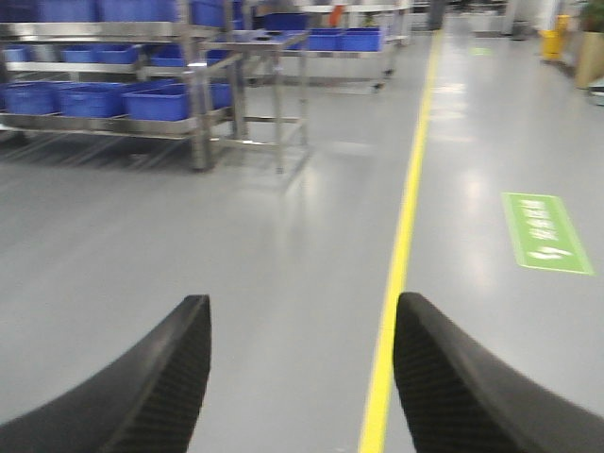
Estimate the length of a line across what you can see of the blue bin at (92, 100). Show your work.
Physical size ≈ 37.3 cm
Edges: (59, 100), (123, 100)
Apparent size = 123 - 59 = 64 px
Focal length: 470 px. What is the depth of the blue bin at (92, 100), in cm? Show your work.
Depth = focal length · physical size / apparent size = 470 · 37.3 / 64 = 273.9 cm
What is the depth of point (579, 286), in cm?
186.2
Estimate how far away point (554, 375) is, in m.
1.457
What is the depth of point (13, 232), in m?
2.097
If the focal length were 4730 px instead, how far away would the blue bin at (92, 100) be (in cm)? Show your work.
Depth = focal length · physical size / apparent size = 4730 · 37.3 / 64 = 2756.7 cm
